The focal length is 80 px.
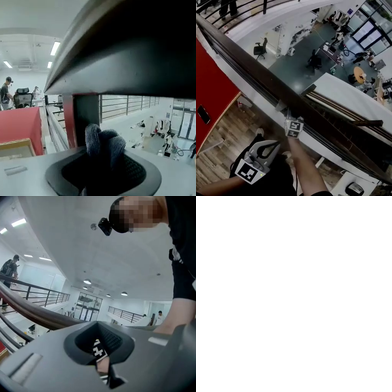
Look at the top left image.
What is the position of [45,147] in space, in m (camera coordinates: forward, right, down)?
(1.116, -0.930, 0.815)

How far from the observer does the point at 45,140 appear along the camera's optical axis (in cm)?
122.8

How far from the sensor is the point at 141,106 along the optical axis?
11.374ft

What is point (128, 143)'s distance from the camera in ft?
9.72

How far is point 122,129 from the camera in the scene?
2.27 m

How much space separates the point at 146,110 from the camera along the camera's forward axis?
11.693ft

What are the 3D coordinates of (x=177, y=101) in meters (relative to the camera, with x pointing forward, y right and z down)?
(4.415, 5.891, 0.119)

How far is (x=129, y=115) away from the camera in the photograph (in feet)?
8.88

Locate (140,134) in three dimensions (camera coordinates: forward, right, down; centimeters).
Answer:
(369.1, 227.8, 194.4)

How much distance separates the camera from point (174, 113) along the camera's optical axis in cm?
455.2

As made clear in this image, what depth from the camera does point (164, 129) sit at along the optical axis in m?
4.77

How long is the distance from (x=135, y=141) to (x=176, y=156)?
2.05 m

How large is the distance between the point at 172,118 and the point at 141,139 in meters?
3.50

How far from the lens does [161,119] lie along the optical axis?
16.881 feet
